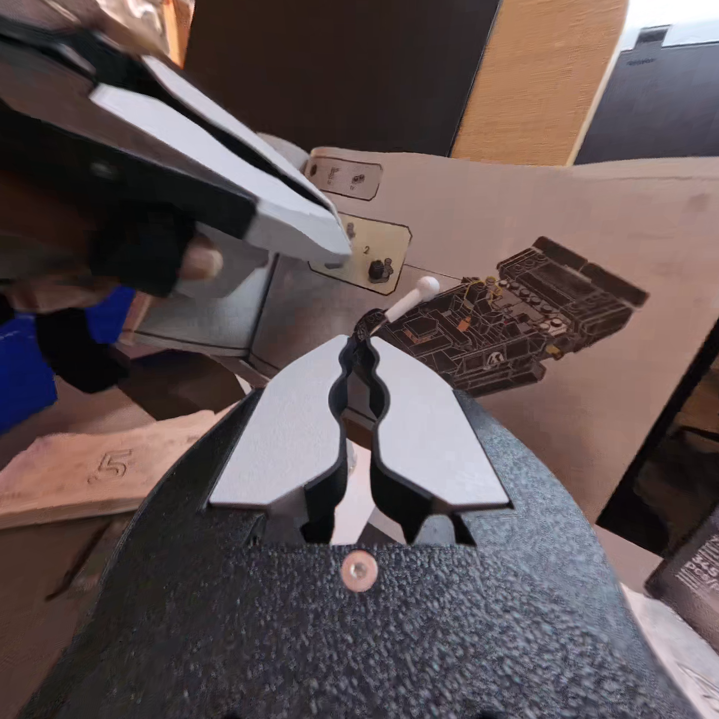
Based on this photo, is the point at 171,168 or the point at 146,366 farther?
the point at 146,366

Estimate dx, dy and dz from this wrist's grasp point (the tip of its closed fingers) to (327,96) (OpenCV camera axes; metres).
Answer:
(-0.019, -0.149, 0.036)

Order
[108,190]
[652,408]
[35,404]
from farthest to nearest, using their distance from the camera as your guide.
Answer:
[35,404] → [652,408] → [108,190]

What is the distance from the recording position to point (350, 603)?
1.80 inches

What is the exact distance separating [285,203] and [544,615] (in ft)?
0.391

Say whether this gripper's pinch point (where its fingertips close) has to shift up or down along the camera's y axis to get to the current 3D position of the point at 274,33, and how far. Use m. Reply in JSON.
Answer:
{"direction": "up", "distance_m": 0.206}

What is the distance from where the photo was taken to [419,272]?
138mm

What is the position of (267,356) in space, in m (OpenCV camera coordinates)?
(-0.055, -0.002, 0.182)

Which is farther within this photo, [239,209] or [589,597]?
[239,209]

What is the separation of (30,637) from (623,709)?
0.299 meters

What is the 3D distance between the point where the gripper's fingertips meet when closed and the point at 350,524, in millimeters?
201

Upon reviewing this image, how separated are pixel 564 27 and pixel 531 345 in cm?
14.2

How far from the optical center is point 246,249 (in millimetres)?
114

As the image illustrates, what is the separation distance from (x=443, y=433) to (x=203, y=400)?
0.408 meters

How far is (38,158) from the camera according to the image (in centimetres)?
6.1

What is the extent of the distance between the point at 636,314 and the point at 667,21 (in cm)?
23.7

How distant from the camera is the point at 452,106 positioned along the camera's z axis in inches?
5.97

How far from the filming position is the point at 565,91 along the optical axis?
12.9cm

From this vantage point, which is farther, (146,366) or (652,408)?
(146,366)

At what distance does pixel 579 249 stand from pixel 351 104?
15.1 cm

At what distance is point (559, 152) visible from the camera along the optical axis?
12.7cm

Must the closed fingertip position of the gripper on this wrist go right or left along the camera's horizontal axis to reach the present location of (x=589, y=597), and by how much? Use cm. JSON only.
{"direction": "right", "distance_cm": 3.8}

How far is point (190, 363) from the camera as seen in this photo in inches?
19.57

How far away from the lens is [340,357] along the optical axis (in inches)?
4.43

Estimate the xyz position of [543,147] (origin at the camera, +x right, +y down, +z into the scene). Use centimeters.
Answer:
(8.1, -9.3, 13.2)

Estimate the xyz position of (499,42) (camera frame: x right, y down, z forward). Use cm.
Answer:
(6.6, -15.0, 14.3)

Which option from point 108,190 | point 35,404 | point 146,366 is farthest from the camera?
point 146,366
